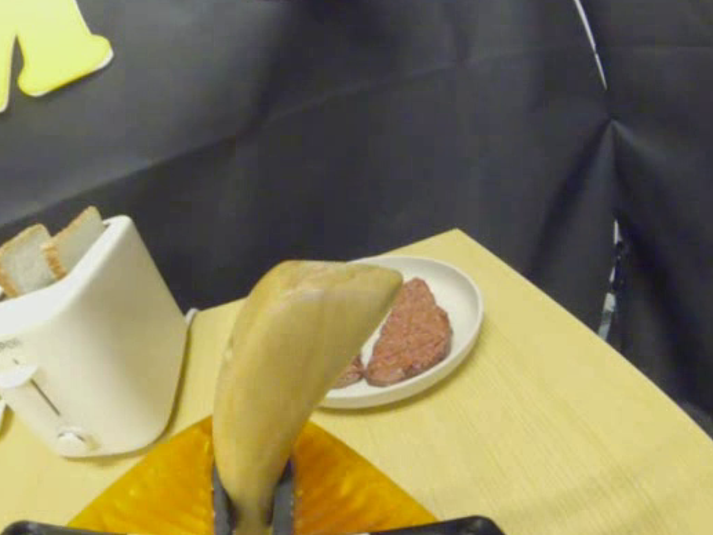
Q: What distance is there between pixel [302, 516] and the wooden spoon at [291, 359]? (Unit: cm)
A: 4.4 cm
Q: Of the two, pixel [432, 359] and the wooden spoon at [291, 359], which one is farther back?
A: pixel [432, 359]
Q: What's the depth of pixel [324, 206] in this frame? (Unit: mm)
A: 614 mm
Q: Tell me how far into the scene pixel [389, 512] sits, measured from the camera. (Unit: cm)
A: 9.0 cm
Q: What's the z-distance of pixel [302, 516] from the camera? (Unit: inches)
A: 3.4 in
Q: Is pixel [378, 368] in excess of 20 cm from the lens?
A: yes
